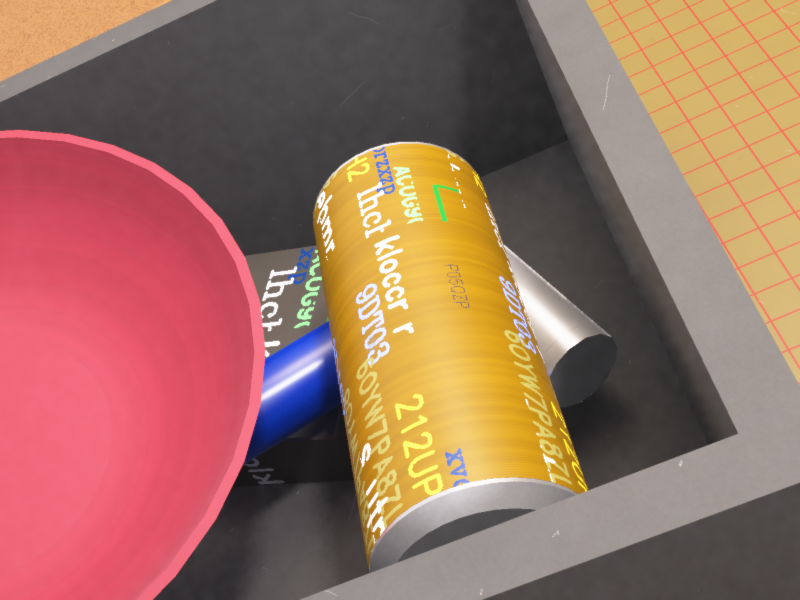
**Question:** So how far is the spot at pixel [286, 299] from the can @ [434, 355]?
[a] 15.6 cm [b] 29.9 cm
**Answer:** a

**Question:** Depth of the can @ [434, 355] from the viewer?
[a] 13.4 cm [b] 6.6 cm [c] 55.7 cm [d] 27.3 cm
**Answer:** d

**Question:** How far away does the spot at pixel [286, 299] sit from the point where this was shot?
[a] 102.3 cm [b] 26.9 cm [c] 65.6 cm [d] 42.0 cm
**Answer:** d

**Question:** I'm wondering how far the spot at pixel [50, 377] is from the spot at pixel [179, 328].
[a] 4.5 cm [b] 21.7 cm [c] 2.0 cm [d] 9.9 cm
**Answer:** a

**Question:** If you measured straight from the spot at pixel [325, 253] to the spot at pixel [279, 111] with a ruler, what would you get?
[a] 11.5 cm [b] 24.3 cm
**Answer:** a

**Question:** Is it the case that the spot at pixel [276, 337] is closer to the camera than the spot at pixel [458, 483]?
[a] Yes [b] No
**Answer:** b

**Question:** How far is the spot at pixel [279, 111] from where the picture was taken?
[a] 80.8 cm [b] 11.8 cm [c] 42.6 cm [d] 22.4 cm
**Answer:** c

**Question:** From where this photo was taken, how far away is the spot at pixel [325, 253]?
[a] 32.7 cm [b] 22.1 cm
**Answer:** a

